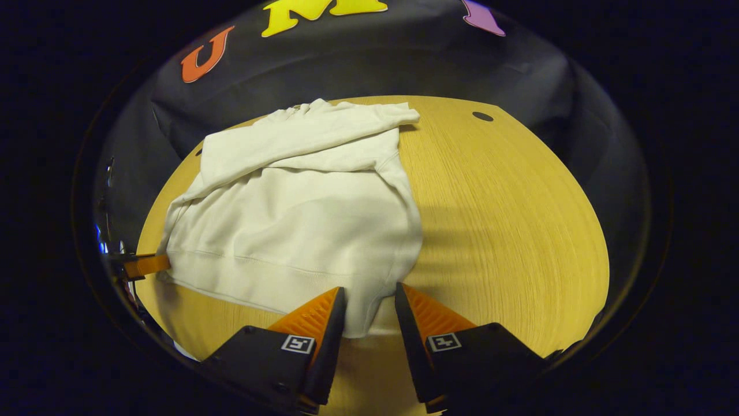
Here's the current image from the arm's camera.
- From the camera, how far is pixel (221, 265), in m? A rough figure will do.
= 0.15
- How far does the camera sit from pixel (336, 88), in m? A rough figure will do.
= 0.43
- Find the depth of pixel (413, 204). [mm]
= 181
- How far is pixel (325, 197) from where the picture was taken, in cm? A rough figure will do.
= 20
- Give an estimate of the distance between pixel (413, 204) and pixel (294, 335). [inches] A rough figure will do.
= 6
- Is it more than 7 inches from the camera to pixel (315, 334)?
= No.
